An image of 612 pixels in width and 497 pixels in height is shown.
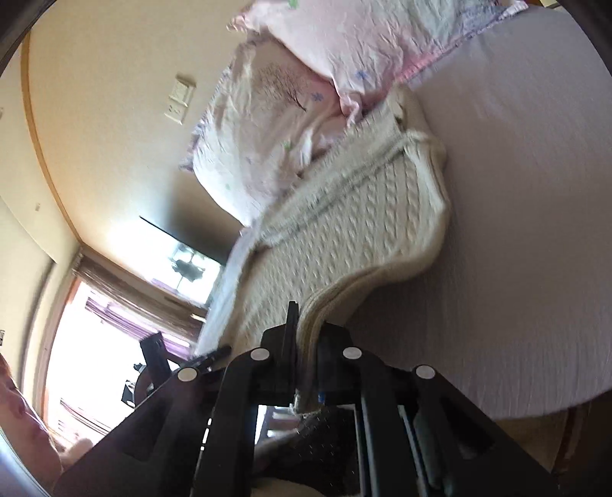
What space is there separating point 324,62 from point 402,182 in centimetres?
30.9

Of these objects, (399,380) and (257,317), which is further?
(257,317)

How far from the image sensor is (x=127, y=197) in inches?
41.36

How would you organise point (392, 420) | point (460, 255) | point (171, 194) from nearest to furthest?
point (392, 420) < point (460, 255) < point (171, 194)

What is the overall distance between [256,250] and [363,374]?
1.636ft

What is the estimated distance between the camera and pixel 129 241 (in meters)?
1.589

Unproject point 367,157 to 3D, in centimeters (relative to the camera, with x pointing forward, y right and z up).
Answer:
(27.9, 8.0, 11.7)

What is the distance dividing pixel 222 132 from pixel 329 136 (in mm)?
266

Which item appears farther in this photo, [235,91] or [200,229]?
[200,229]

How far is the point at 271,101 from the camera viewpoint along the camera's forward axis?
1.406 feet

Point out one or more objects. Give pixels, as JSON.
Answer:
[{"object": "bright window", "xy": [96, 337]}]

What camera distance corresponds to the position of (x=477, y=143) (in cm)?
14.7

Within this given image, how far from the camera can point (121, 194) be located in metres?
1.035

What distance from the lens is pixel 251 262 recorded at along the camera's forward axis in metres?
0.539

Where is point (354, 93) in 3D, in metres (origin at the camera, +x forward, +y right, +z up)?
(0.378, 0.094, 0.300)

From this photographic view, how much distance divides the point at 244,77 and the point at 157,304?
10.699ft

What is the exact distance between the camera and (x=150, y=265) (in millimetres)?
2100

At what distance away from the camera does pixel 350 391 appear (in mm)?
64
